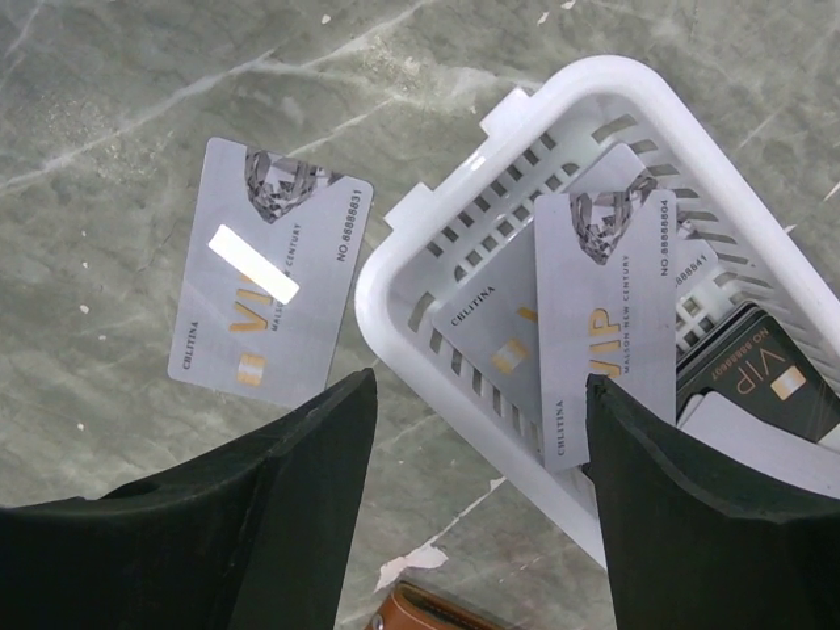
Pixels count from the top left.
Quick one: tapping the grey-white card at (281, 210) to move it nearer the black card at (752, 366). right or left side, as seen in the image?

left

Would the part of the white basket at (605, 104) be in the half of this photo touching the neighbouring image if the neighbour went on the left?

no

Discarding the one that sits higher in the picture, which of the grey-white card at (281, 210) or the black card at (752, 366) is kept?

the black card

